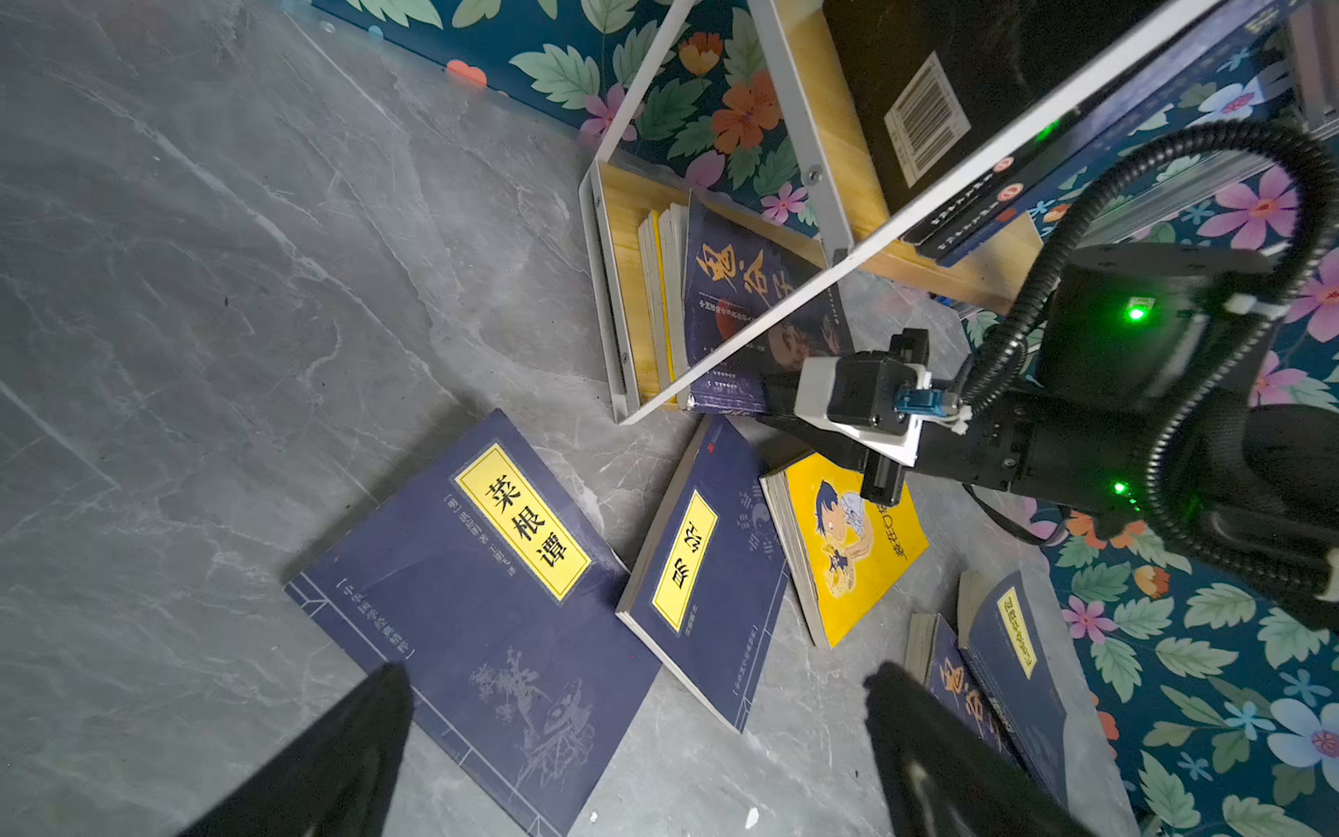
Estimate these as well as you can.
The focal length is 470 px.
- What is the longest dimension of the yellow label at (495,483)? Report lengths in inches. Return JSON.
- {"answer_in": 3.6}
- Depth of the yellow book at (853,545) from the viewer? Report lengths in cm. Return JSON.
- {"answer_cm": 42.8}
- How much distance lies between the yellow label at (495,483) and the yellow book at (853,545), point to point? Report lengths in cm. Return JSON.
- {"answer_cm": 32.7}
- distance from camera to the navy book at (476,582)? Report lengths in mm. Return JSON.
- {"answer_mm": 255}
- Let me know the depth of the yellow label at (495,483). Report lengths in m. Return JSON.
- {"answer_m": 0.271}
